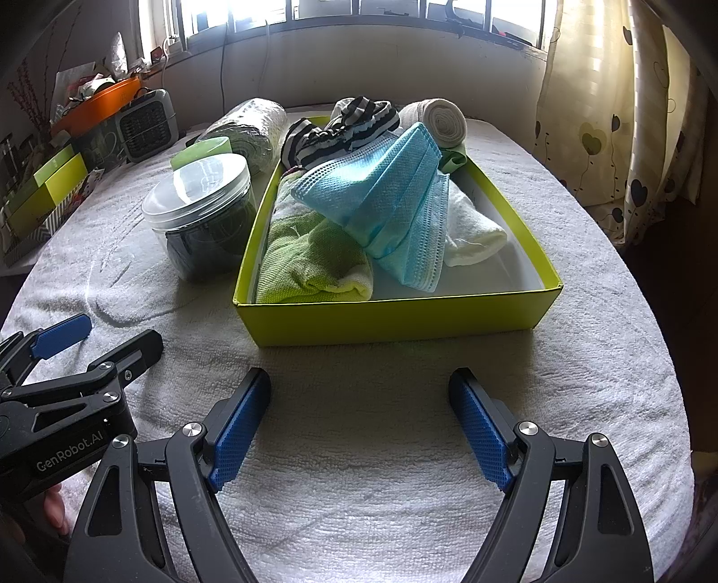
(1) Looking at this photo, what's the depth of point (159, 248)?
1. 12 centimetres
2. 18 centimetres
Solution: 2.
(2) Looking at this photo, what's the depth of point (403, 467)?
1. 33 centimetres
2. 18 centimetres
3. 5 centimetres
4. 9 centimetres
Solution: 4.
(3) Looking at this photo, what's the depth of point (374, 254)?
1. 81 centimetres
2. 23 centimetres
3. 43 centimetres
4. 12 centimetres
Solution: 4.
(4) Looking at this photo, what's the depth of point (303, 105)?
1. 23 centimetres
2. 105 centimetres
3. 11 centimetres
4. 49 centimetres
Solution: 4.
